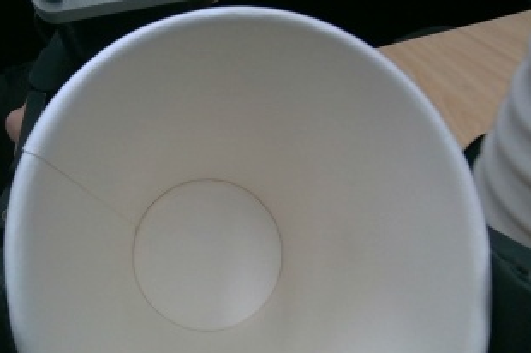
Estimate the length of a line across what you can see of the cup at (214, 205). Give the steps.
Actual span: about 8.3 cm
Endpoints: (11, 205), (478, 205)
Span in pixels = 478 - 11 = 467 px
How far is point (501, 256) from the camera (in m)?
0.067
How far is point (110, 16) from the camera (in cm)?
13.4
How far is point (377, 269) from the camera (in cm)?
8.8
